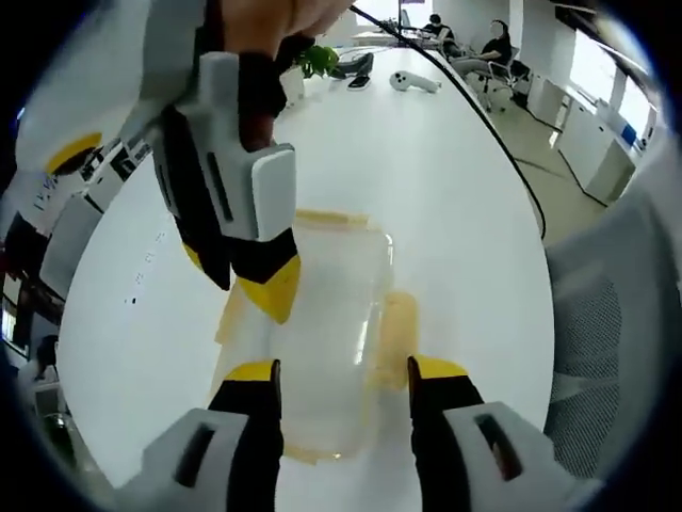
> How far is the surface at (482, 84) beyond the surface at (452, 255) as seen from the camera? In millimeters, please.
1986 millimetres
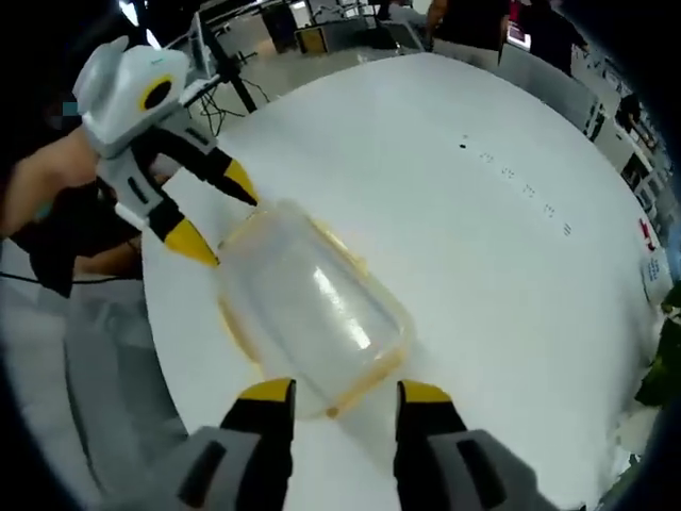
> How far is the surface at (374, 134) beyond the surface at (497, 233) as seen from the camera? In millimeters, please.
96 millimetres
